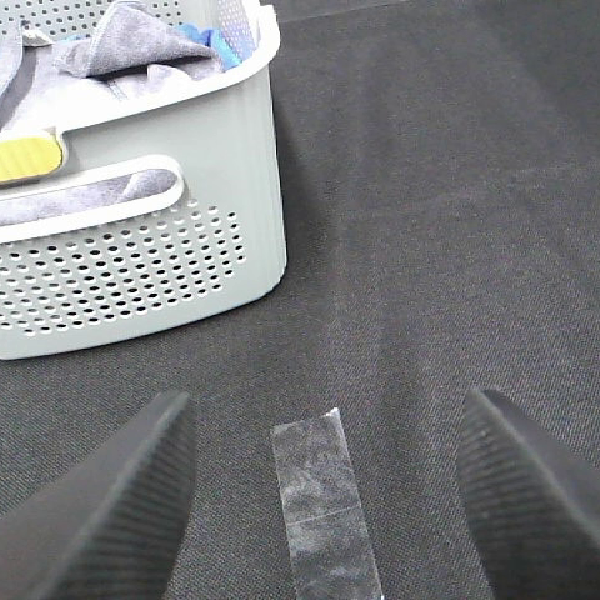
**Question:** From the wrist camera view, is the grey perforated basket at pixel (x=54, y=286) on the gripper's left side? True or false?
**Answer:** true

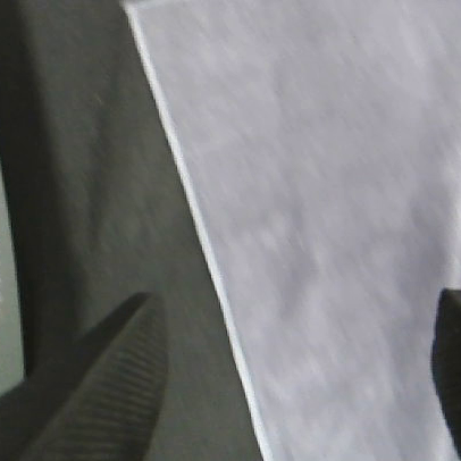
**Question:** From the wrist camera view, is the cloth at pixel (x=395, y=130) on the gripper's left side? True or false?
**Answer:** false

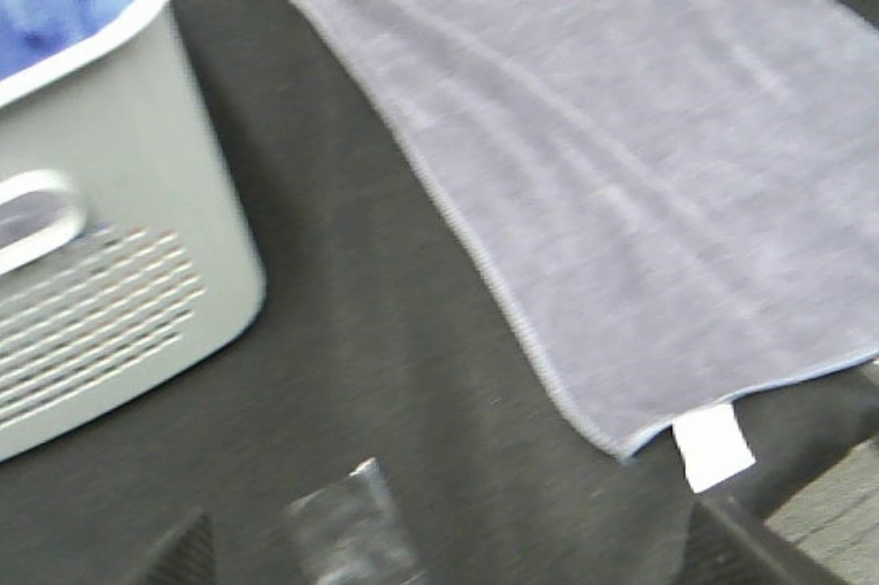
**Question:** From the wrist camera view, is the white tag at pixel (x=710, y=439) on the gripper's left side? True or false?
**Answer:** false

